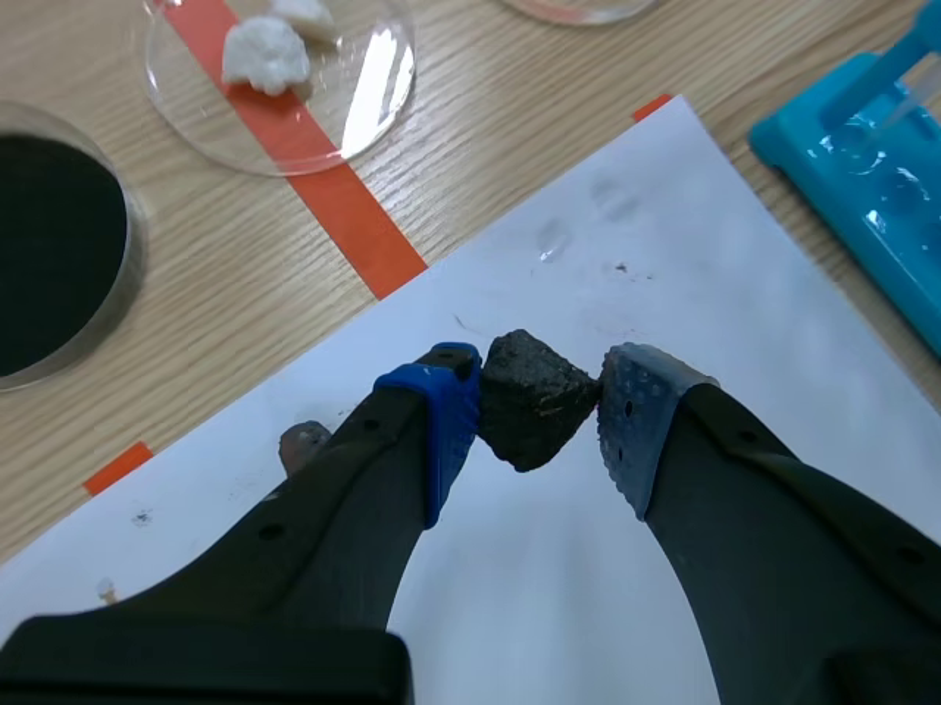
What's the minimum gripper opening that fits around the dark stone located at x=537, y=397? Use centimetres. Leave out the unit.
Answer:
2.7
